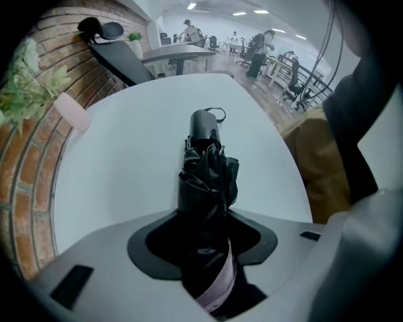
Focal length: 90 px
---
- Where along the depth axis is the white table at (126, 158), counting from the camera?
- around 0.133 m
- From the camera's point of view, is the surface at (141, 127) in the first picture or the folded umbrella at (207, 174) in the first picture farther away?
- the surface at (141, 127) in the first picture
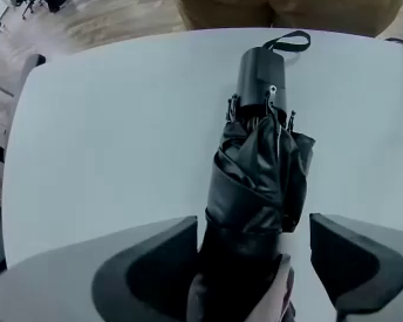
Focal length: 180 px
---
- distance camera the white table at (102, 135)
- around 0.179 m
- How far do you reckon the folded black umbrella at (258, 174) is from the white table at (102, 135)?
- around 0.164 m
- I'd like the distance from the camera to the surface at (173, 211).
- around 0.150 m
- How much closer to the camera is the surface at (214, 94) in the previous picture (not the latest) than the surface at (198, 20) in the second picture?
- 0.060 m
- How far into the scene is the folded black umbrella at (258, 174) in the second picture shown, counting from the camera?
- around 0.083 m
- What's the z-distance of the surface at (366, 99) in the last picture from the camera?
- around 0.108 m
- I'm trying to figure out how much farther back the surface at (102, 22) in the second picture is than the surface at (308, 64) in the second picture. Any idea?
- around 1.252 m
